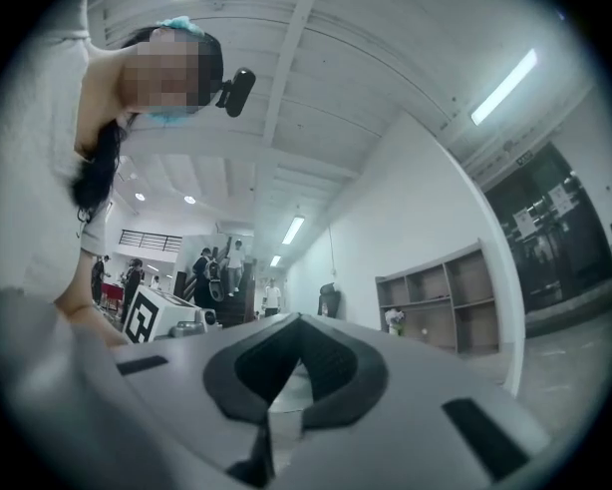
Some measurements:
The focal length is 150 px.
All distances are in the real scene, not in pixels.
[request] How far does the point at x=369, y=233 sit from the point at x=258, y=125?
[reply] 1.77 m or so.
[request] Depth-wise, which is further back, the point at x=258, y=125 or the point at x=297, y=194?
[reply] The point at x=297, y=194, it's more distant.
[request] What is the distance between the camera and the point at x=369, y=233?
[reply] Approximately 1.65 m.
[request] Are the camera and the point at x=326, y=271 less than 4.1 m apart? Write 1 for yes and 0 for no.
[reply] 1
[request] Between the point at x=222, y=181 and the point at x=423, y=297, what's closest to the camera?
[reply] The point at x=423, y=297 is closest.
